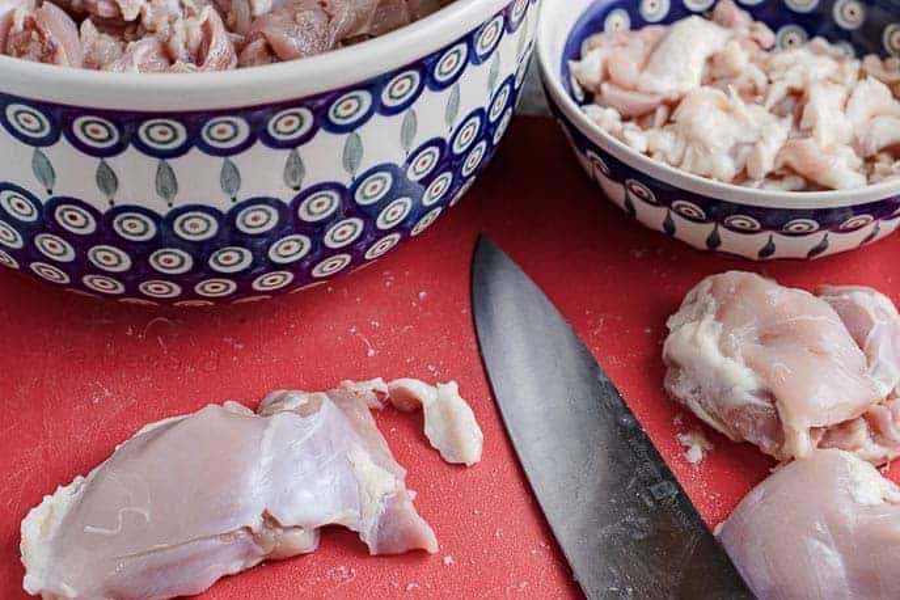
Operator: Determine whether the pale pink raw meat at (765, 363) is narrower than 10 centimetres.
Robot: Yes.
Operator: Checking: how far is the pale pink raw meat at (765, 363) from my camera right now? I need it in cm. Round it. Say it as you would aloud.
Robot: Seventy-three centimetres.
